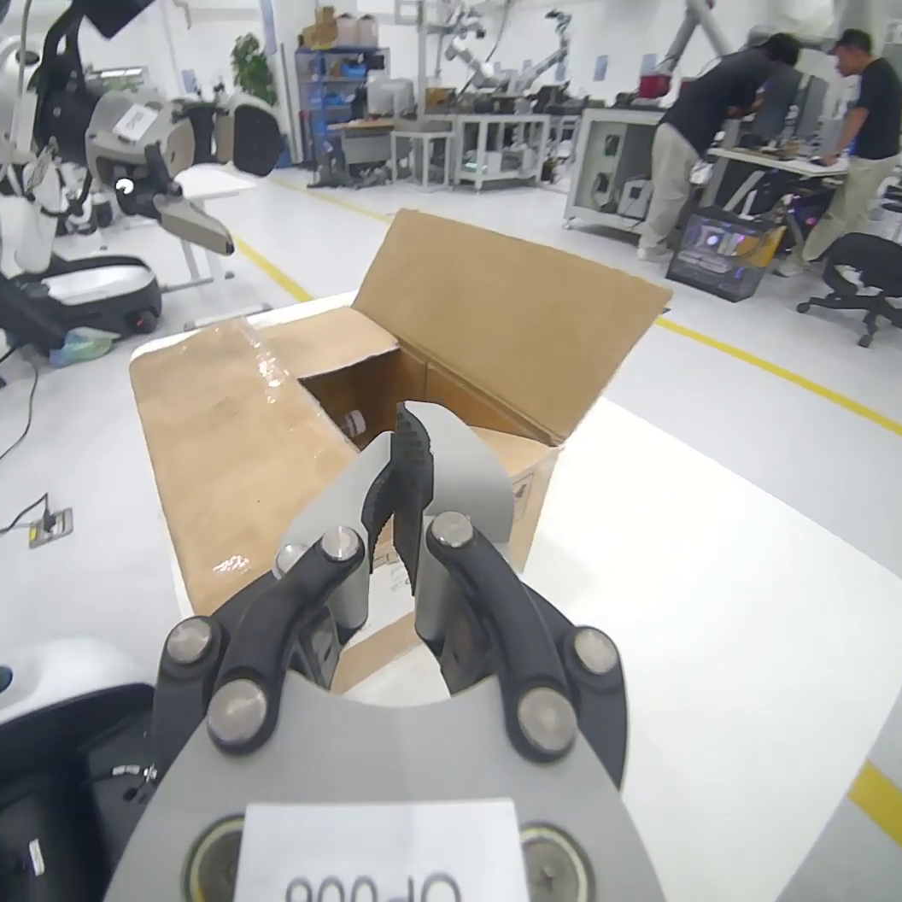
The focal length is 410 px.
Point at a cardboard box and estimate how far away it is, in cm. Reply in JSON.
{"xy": [502, 330], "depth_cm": 32.5}
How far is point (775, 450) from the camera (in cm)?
138.1
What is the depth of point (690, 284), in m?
2.475
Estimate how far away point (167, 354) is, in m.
0.386
